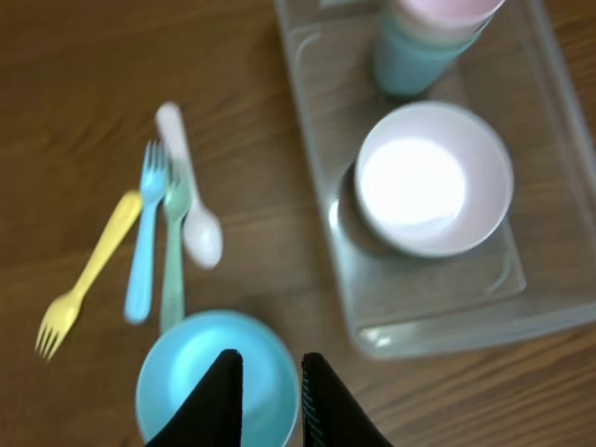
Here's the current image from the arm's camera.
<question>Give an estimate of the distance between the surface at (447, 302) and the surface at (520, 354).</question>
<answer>The surface at (447, 302) and the surface at (520, 354) are 7.4 cm apart.</answer>
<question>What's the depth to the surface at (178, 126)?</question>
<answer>The distance between the lens and the surface at (178, 126) is 37.3 cm.</answer>
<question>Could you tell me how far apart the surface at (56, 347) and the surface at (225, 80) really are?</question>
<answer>A straight line from the surface at (56, 347) to the surface at (225, 80) would be 29.0 cm long.</answer>
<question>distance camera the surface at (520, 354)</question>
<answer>Seen from the camera, the surface at (520, 354) lies at a depth of 35.4 cm.</answer>
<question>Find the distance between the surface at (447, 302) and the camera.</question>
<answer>The surface at (447, 302) has a depth from the camera of 35.9 cm.</answer>
